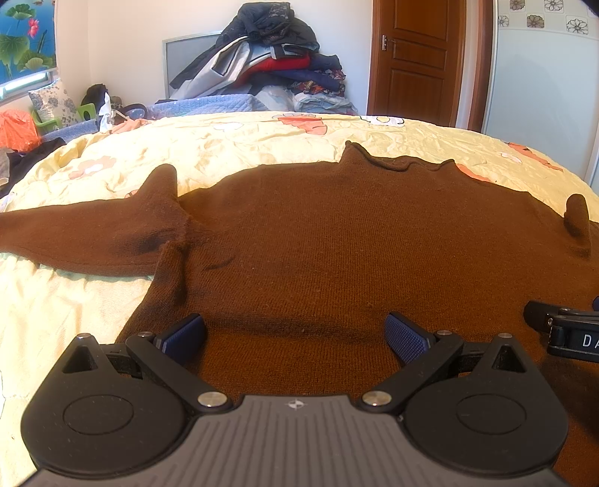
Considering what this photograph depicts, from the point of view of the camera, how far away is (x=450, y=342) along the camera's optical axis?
82mm

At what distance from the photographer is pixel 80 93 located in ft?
5.620

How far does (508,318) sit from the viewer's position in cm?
13.8

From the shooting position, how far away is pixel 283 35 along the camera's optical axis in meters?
1.435

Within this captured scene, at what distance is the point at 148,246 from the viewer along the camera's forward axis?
0.181 meters

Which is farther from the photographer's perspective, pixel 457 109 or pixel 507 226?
pixel 457 109

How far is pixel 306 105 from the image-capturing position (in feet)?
5.785

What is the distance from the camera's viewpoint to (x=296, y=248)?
0.192 m

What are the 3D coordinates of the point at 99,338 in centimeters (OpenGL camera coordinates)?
(-11.5, -5.2, -13.0)

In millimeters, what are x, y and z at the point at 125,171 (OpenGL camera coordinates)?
(-233, 108, -325)

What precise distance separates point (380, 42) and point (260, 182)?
234.8 centimetres

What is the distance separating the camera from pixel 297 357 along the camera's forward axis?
0.129 m

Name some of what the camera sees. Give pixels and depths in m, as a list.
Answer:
- yellow quilt (262, 142): 0.388 m
- brown sweater (337, 244): 0.197 m

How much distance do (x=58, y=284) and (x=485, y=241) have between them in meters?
0.354

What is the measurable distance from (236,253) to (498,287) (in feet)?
0.615

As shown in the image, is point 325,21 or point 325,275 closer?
point 325,275

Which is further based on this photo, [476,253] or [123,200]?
[123,200]

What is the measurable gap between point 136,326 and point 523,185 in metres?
0.508
